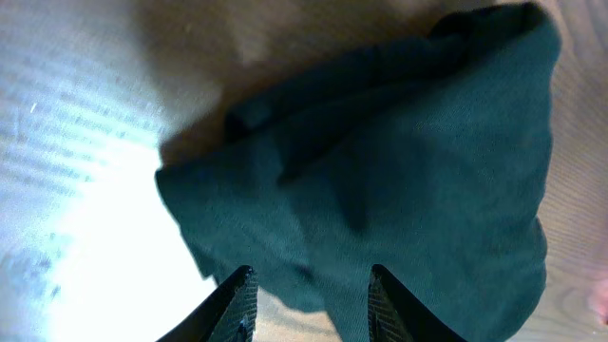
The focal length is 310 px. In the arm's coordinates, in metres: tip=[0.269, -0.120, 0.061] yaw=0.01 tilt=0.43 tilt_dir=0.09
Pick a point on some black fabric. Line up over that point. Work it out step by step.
Black fabric: pixel (378, 166)
Going straight down, the gripper lands at: (265, 218)
Offset right in the picture ≈ 0.048 m
Offset up in the picture ≈ 0.018 m
Picture right, in the arm's axes = (cos(yaw), sin(yaw)) = (cos(0.01), sin(0.01)) = (1.000, 0.010)
Picture up, in the arm's axes = (-sin(yaw), cos(yaw)) = (-0.010, 1.000)
Move = offset right × picture right + offset up × picture up = 0.048 × (1.000, 0.010) + 0.018 × (-0.010, 1.000) = (0.048, 0.018) m
Goal = tip + move = (0.269, -0.120) + (0.048, 0.018) = (0.317, -0.102) m
Distance to move = √(0.048² + 0.018²) = 0.051 m
Lined up already (within 0.02 m)? 0.051 ≥ 0.02, so no
